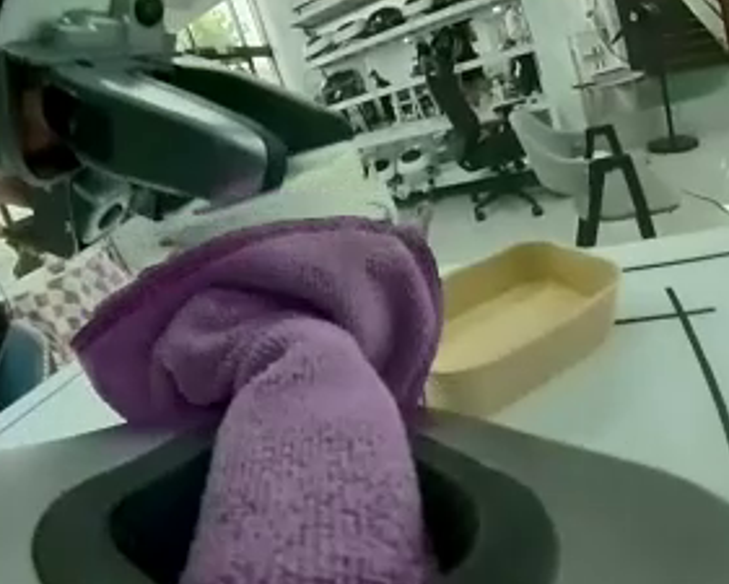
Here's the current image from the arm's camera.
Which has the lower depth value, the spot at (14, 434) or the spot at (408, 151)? spot at (14, 434)
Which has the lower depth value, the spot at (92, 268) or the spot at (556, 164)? spot at (556, 164)
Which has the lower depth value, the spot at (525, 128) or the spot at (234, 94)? spot at (234, 94)
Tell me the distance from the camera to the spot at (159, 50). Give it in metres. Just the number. 0.16
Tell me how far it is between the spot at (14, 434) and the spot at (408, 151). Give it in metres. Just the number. 3.55
